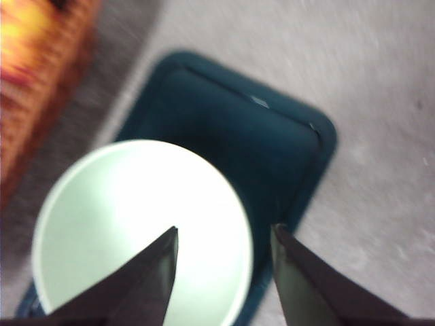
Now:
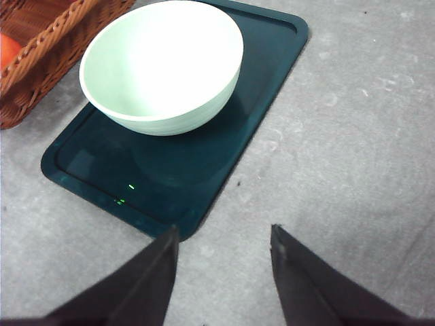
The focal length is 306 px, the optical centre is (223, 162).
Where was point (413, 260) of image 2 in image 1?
out of view
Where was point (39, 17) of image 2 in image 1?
out of view
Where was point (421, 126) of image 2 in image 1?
out of view
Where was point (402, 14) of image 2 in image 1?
out of view
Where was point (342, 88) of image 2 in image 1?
[374, 242]
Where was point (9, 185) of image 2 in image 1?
out of view
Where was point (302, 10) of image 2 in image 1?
[331, 93]
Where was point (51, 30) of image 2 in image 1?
out of view
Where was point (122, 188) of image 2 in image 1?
out of view
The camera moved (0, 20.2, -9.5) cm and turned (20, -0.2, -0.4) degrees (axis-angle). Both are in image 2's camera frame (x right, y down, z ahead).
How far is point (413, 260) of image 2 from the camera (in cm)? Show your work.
Same point in image 1: out of view, so can't triangulate
Estimated depth ~ 21.2 cm
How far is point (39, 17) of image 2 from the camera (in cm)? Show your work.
Same point in image 1: out of view, so can't triangulate
Estimated depth ~ 38.5 cm
